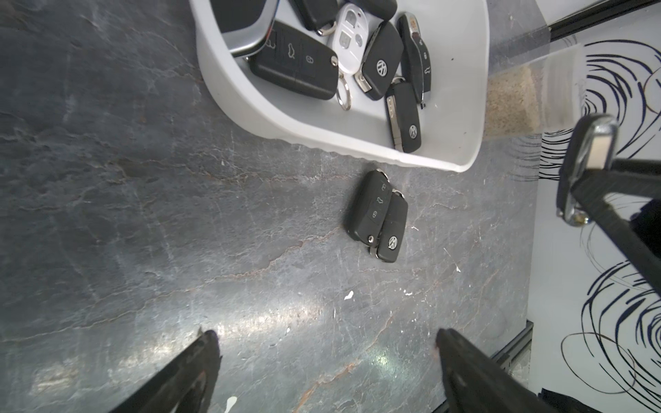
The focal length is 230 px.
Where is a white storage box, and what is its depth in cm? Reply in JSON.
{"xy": [274, 112], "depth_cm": 9.7}
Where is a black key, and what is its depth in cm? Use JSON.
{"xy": [400, 96], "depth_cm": 22.2}
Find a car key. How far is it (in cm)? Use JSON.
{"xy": [294, 62], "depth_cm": 15.2}
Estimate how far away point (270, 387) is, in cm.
17.7
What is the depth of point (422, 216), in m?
0.284
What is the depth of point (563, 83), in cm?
19.3
